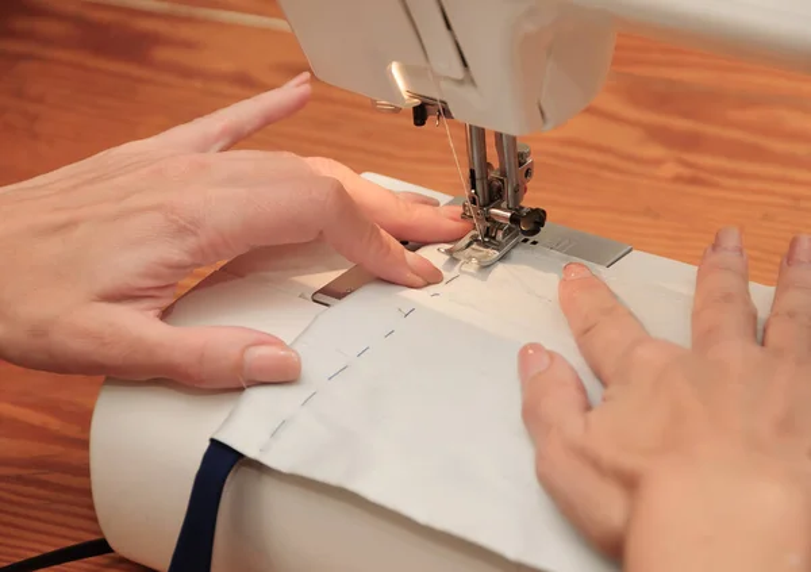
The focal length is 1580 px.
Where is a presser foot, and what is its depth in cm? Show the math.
Location: (483, 248)
Opposite edges: (442, 253), (521, 238)
Span in the image = √((521 − 442)² + (253 − 238)²) = 80 px
Actual span ≈ 2.5 cm
Depth = focal length × actual span / span in the image = 1580 × 2.5 / 80 = 49.4 cm
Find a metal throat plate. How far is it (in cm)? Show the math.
Location: (542, 241)
Opposite edges: (312, 295), (629, 246)
Span in the image = √((629 − 312)² + (295 − 246)²) = 321 px
Actual span ≈ 10.3 cm
Depth = focal length × actual span / span in the image = 1580 × 10.3 / 321 = 50.7 cm
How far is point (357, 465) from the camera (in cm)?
42.9
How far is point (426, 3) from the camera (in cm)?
44.2
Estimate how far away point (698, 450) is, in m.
0.397
